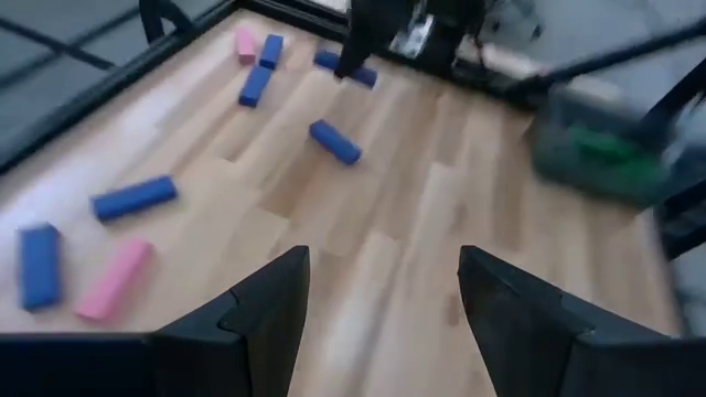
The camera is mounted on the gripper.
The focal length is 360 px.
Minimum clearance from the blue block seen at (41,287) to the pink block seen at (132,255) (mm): 17
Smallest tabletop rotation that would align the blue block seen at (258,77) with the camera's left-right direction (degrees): 82
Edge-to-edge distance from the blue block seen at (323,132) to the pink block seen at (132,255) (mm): 228
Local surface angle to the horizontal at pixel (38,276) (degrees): 1
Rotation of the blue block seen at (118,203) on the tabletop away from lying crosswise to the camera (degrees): 34
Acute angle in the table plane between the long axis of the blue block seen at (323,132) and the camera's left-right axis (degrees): 45
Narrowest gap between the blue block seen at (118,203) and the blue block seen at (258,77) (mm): 158
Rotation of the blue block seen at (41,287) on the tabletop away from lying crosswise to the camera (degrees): 64
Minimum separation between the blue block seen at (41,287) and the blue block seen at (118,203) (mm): 32
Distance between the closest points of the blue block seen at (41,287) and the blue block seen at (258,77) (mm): 254
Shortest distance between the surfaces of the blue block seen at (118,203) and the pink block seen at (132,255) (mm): 35
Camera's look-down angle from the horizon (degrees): 51
